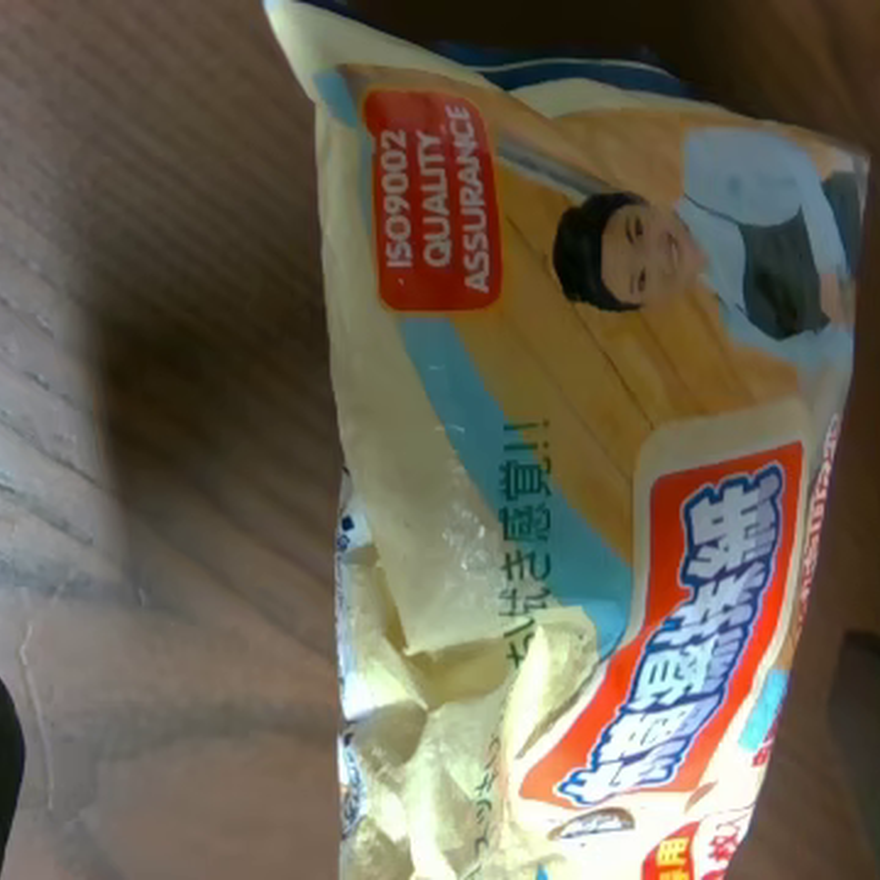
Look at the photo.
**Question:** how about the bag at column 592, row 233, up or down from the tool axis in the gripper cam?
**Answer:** up

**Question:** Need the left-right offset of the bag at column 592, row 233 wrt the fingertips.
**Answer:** 27 mm right

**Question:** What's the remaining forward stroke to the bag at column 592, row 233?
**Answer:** roughly 40 mm

